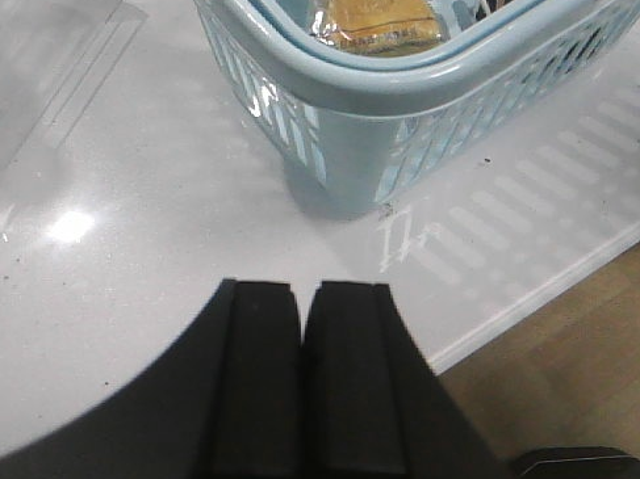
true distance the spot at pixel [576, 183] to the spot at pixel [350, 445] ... 39 cm
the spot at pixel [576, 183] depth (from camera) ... 42 cm
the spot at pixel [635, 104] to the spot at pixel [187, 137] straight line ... 31 cm
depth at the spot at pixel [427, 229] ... 41 cm
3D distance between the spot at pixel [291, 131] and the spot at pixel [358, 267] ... 9 cm
